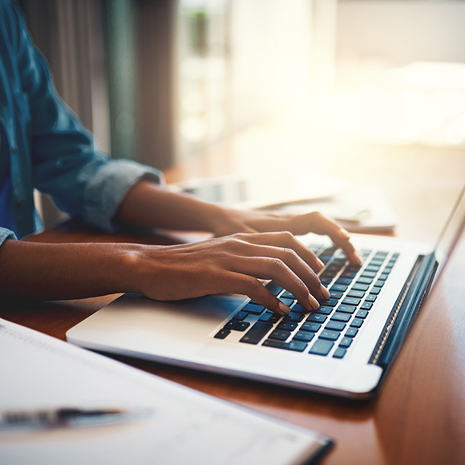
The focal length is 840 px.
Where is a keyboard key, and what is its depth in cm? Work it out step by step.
Location: (256, 333)
Opposite edges: (240, 341), (270, 324)
Apparent size = √((270 − 240)² + (341 − 324)²) = 34 px
True size ≈ 3.1 cm
Depth = focal length × true size / apparent size = 840 × 3.1 / 34 = 76.6 cm
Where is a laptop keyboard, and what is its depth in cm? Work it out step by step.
Location: (330, 312)
Opposite edges: (216, 337), (398, 256)
Apparent size = √((398 − 216)² + (337 − 256)²) = 199 px
True size ≈ 18.8 cm
Depth = focal length × true size / apparent size = 840 × 18.8 / 199 = 79.4 cm
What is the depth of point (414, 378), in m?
0.725
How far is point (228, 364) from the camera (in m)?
0.717
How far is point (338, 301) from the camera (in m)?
0.823
